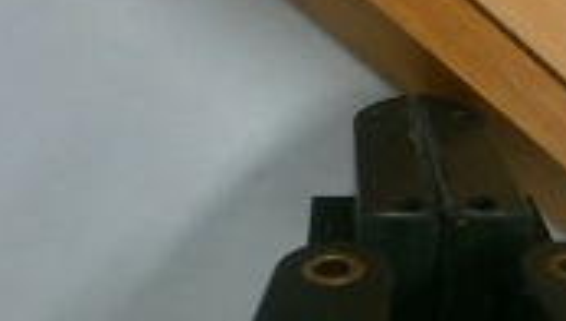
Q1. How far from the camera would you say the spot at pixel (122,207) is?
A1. ~13.1 centimeters

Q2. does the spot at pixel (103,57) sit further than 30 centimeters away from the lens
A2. No

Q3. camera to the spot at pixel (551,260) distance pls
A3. ~7.7 centimeters

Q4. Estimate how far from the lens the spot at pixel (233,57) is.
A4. ~13.7 centimeters

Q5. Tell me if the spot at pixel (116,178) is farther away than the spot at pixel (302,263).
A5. Yes

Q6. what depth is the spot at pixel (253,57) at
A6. ~13.8 centimeters

